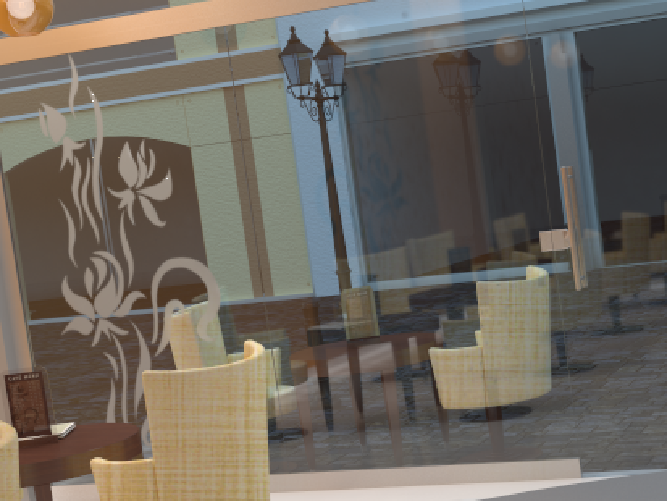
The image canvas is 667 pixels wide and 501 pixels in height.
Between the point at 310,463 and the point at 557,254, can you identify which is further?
the point at 310,463

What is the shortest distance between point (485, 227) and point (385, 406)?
111cm

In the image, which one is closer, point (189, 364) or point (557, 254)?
point (557, 254)

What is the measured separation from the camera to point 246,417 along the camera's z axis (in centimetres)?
566

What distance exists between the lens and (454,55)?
712 cm

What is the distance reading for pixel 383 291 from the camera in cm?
742

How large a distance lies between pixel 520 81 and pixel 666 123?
0.75 meters

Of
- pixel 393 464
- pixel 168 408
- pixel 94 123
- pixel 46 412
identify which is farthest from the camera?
pixel 94 123

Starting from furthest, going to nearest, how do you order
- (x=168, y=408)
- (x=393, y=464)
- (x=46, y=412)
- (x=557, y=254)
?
(x=393, y=464) → (x=557, y=254) → (x=46, y=412) → (x=168, y=408)

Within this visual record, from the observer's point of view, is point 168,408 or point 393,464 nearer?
point 168,408

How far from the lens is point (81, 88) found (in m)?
8.08

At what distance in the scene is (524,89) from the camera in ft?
22.9

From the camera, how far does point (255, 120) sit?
7639 mm

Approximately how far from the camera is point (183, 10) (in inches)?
305

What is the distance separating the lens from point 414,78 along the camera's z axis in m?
7.23

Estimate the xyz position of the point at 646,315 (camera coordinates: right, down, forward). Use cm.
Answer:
(152, 32, 683)

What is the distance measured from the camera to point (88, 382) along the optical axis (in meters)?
8.27

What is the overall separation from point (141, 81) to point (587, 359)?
2.85 meters

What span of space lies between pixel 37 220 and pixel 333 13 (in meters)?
2.15

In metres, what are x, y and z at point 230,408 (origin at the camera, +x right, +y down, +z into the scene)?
(-0.39, 0.61, 5.59)

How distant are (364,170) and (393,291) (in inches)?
25.2

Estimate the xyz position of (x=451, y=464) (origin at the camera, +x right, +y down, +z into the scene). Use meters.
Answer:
(0.61, 1.11, 7.36)

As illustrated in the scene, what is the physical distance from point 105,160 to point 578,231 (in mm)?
2711
